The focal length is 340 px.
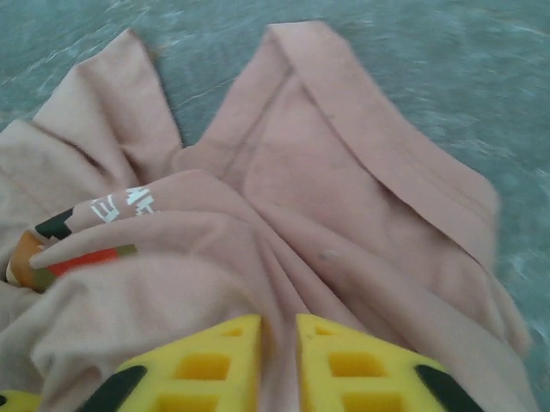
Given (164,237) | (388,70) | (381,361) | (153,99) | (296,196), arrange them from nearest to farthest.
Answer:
(381,361) → (164,237) → (296,196) → (388,70) → (153,99)

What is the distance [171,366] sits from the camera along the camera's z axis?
6.5cm

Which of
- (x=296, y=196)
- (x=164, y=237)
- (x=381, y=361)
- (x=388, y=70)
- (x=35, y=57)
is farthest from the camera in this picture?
(x=35, y=57)

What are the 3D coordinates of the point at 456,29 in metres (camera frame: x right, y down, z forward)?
(0.097, -0.094, 0.180)

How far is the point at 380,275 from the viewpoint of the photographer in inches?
4.89

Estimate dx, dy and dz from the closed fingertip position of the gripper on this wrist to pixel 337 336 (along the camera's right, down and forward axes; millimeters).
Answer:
(13, -5, -18)

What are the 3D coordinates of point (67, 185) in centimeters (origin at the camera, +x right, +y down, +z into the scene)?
(-12.8, -1.1, 20.2)

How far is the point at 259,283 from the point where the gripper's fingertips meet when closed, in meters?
0.029

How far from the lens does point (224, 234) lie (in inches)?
5.09

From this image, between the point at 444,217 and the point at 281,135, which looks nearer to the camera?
the point at 444,217

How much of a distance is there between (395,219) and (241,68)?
13.1cm

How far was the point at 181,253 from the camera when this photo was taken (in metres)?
0.134

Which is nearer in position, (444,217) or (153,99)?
(444,217)

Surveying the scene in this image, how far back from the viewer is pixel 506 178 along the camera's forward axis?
166 millimetres

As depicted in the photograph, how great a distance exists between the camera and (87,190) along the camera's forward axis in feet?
0.638

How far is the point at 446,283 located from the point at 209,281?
9.7 centimetres

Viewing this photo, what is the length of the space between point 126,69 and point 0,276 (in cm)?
14.9

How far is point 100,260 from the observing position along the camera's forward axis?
156 mm

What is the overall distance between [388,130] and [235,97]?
0.094 meters

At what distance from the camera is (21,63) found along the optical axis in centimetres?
25.5

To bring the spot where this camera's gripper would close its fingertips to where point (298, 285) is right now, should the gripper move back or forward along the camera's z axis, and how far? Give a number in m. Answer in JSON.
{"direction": "forward", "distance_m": 0.036}

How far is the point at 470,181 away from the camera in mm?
158

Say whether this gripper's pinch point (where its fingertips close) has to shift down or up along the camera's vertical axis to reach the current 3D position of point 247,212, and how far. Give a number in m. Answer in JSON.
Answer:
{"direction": "up", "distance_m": 0.031}

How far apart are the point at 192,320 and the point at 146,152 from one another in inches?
5.28

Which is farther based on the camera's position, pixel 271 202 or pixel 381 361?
pixel 271 202

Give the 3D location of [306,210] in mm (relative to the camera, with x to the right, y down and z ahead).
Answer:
(13, 4, 160)
